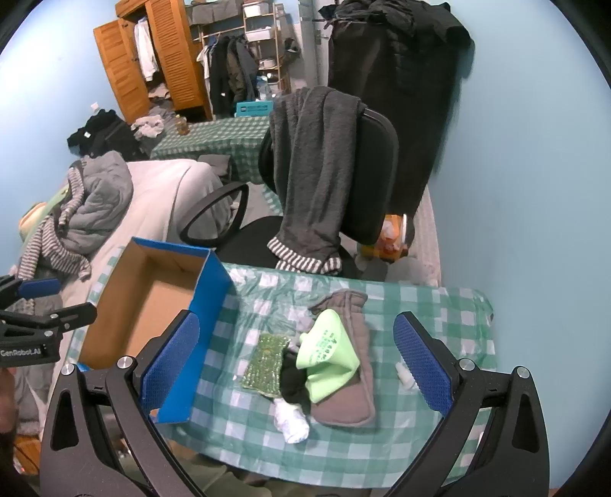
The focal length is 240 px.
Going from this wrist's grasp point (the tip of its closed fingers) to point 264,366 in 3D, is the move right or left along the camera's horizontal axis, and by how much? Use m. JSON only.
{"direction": "left", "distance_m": 0.051}

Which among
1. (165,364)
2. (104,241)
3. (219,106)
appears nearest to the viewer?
(165,364)

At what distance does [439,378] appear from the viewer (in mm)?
63

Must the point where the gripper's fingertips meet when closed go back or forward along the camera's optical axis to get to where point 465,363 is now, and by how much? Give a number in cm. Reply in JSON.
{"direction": "back", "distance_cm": 6.7}

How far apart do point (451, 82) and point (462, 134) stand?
23.4 centimetres

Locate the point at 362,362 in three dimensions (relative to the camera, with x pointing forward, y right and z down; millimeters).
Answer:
(297, 95, 163)

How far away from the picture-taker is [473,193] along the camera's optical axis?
52.7 cm

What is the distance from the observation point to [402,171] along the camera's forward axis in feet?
3.092

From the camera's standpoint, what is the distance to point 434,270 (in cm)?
75.4

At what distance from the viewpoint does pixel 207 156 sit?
1.554 metres

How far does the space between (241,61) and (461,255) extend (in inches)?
83.09

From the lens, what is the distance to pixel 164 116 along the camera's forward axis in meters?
1.801

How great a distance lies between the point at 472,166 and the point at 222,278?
734 millimetres

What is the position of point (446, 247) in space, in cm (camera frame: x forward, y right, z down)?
(71.9, 53.7, 0.1)

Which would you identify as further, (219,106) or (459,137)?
(219,106)

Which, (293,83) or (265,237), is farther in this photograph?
(293,83)

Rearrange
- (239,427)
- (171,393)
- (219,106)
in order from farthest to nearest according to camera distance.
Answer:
(219,106)
(239,427)
(171,393)

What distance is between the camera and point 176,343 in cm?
8.5

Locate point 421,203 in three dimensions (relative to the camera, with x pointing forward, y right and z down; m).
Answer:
(1.062, 0.638, -0.226)

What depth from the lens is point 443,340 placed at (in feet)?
1.153

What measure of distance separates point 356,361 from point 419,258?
87.8cm

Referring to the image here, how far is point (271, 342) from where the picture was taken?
36.5cm

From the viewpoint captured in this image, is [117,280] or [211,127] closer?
[117,280]

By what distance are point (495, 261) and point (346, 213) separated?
422 mm

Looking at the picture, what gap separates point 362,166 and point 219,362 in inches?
21.10

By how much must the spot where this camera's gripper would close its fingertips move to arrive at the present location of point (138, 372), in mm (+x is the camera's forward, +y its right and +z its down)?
(-68, -57, 8)

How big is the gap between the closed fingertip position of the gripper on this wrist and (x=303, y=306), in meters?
0.307
